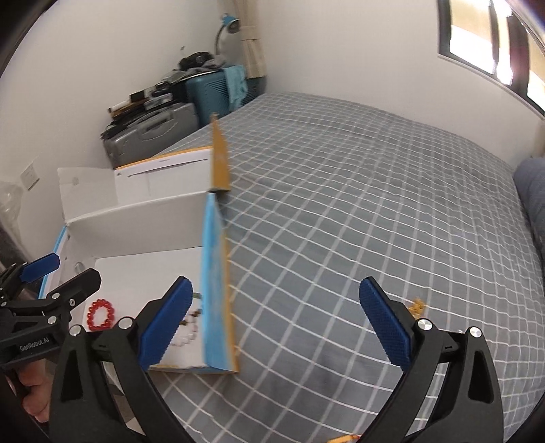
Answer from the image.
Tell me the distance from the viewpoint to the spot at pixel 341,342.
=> 24.2 cm
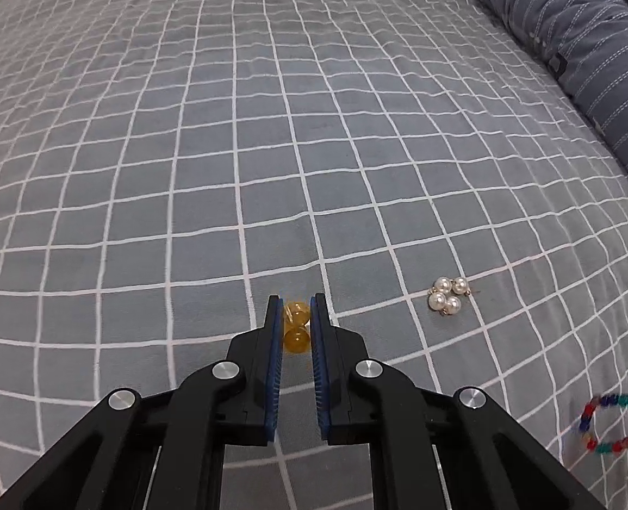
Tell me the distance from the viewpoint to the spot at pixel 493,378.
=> 18.9 cm
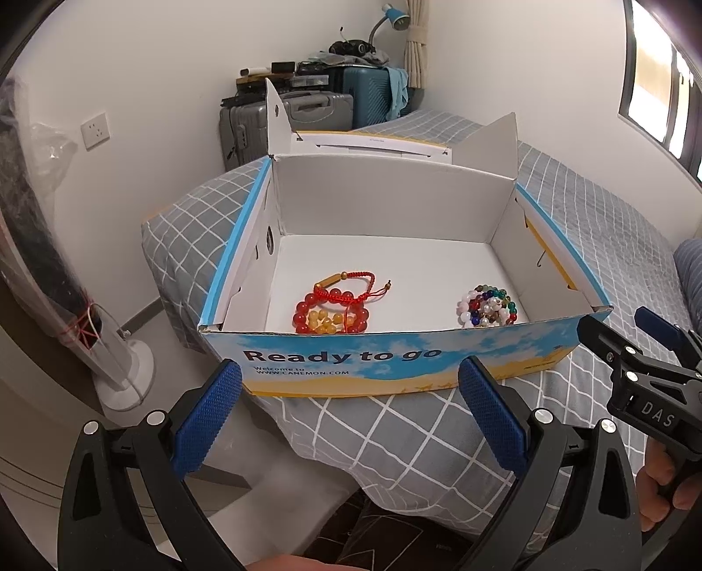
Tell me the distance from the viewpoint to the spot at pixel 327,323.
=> 26.9 cm
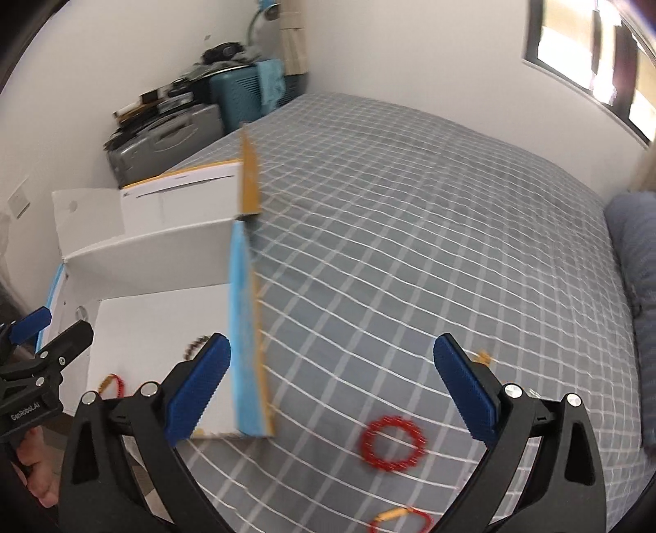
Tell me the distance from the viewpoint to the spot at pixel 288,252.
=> 41.3 cm
